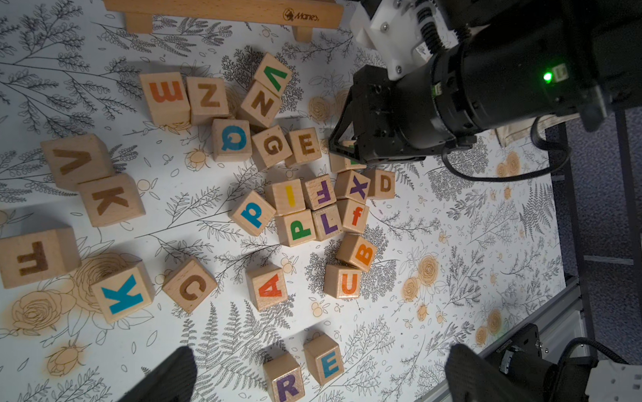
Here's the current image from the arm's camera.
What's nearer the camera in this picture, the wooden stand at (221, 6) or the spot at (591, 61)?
The spot at (591, 61)

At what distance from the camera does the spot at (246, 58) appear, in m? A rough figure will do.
0.27 m

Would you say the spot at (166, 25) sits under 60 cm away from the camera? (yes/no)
Yes

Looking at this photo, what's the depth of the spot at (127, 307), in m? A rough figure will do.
0.19 m

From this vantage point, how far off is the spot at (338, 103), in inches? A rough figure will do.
12 in

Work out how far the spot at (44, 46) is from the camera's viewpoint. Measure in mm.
196 mm

